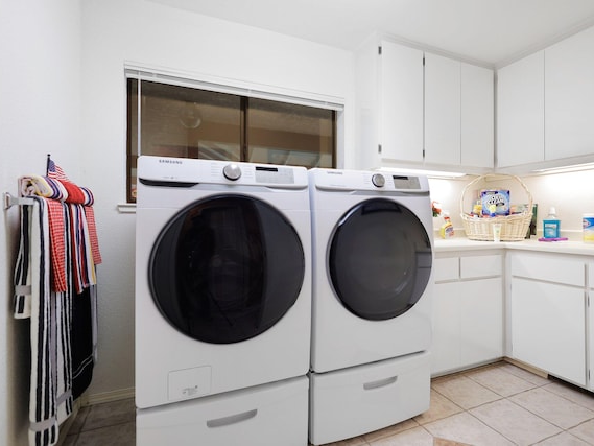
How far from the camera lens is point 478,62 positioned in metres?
2.46

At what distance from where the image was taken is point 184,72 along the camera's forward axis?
1949 mm

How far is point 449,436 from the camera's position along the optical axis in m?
1.42

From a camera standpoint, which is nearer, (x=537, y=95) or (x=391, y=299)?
(x=391, y=299)

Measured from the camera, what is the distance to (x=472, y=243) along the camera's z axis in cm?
203

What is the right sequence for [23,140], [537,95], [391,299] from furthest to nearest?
[537,95]
[391,299]
[23,140]

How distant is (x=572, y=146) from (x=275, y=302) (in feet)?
7.54

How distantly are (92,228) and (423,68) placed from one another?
2403 mm

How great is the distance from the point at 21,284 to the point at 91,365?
0.66 meters

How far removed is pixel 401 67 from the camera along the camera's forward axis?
2.18 meters

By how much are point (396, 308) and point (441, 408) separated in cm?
72

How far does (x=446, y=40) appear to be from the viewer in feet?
7.17

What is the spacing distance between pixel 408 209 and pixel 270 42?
158 centimetres

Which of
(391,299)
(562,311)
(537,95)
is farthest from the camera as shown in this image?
(537,95)

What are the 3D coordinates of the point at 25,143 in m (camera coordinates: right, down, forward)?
(-1.00, -0.29, 1.17)

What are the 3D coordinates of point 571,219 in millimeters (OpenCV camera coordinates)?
(2142, -25, 2257)

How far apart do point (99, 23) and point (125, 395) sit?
216cm

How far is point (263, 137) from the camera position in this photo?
2249 mm

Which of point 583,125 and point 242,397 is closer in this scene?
point 242,397

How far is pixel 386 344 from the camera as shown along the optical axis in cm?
144

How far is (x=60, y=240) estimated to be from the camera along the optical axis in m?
1.13

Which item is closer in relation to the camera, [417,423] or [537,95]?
[417,423]

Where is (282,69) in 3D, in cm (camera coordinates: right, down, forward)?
(-10, -111, 220)
